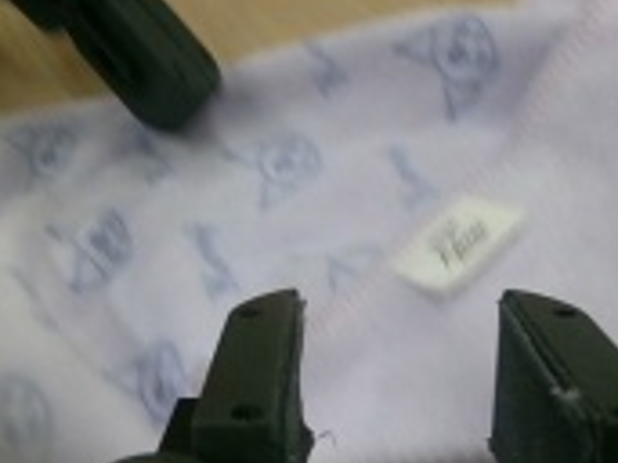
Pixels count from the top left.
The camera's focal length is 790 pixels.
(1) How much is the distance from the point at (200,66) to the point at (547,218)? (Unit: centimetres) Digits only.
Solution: 11.3
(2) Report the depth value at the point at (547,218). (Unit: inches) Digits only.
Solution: 7.0
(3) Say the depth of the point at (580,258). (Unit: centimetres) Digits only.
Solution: 17.0
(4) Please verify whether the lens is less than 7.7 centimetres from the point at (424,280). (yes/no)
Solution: No
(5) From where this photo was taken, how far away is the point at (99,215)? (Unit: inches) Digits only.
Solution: 9.2
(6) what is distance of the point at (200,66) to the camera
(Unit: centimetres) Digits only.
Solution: 23.7
